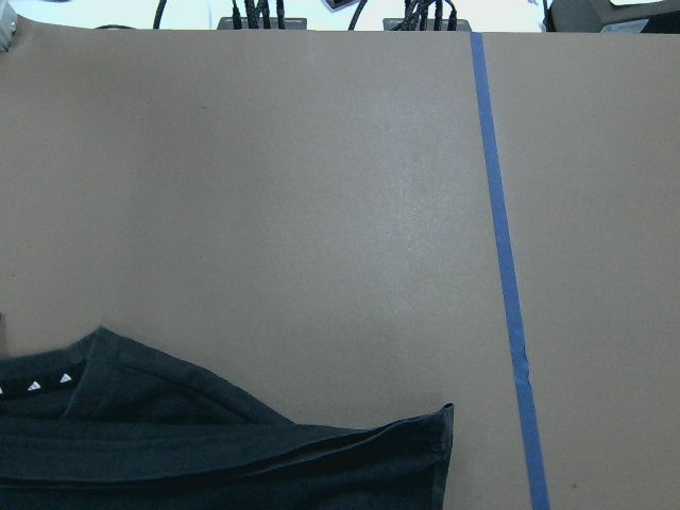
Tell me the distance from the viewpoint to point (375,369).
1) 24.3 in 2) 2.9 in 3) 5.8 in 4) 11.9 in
4)
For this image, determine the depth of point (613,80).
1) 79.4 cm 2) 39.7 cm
2)
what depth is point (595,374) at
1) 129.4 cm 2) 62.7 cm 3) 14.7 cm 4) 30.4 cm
4)
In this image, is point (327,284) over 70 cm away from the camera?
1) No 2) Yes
1)
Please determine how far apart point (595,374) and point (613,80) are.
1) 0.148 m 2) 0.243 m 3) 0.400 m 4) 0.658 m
2)
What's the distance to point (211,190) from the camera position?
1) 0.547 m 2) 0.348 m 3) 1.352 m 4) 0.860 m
2)
